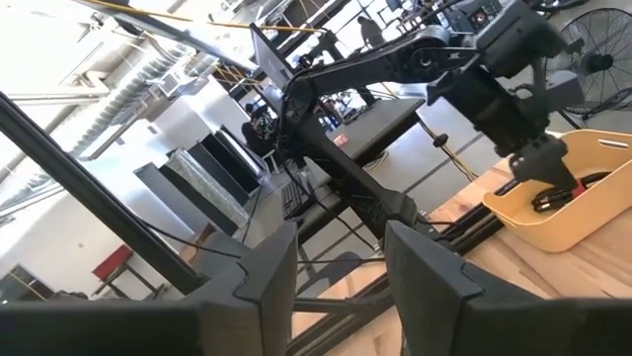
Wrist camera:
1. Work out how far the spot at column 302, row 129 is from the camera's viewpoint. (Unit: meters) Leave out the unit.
0.545
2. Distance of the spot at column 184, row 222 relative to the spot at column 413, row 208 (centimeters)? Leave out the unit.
484.2
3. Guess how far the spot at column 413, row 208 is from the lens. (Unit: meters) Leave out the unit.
0.604
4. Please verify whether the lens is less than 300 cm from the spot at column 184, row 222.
no
